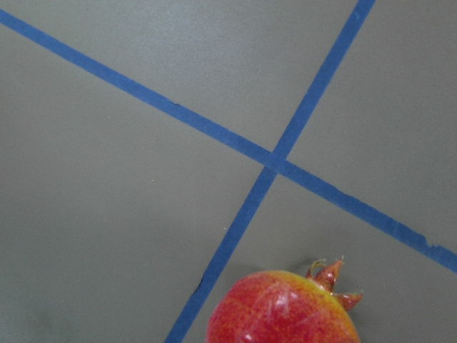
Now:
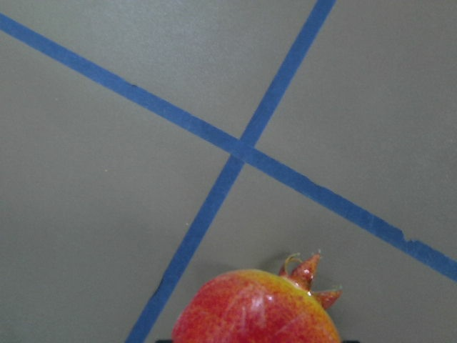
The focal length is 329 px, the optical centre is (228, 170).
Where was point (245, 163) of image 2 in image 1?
[278, 174]
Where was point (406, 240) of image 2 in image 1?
[429, 245]
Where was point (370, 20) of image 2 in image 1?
[393, 42]
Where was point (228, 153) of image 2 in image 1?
[262, 165]
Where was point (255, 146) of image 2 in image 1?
[286, 159]
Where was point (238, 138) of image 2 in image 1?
[271, 151]
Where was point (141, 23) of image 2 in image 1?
[183, 49]
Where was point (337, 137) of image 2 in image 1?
[363, 150]
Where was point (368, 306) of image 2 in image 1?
[393, 307]
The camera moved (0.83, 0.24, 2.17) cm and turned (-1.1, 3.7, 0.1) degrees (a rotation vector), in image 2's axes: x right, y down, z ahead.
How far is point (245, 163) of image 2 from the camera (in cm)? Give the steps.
Match in image 1: (278, 174)
Lens distortion: small
Corrected for the turn = (278, 174) rotated by (1.1, -3.7, -0.1) degrees = (256, 168)
Parallax in x = 256 − 245 = 11 px
Pixels from centre = 256 − 228 = 28 px
Depth = (focal length × move right − pixels from centre × move ahead) / parallax = (329 × 0.83 − 28 × 2.17) / 11 = (273.07 − 60.76) / 11 = 212.31 / 11 = 19.3 cm
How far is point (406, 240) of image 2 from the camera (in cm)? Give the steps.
Match in image 1: (429, 245)
Lens distortion: small
Corrected for the turn = (429, 245) rotated by (1.1, -3.7, -0.1) degrees = (400, 235)
Parallax in x = 400 − 406 = -6 px, too small to triangulate
Estimated depth ≈ 18.1 cm
